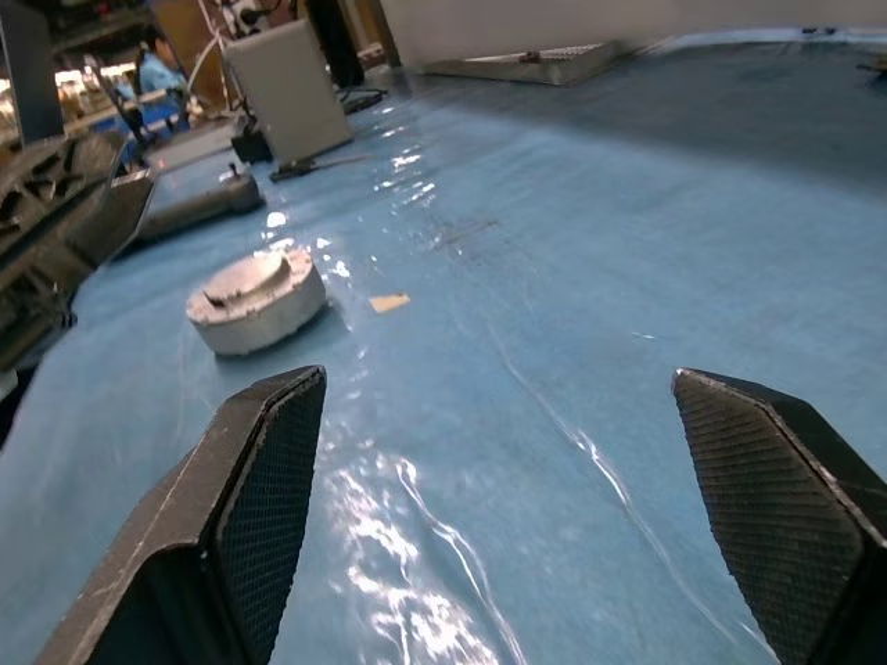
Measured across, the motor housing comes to 8.3 centimetres.
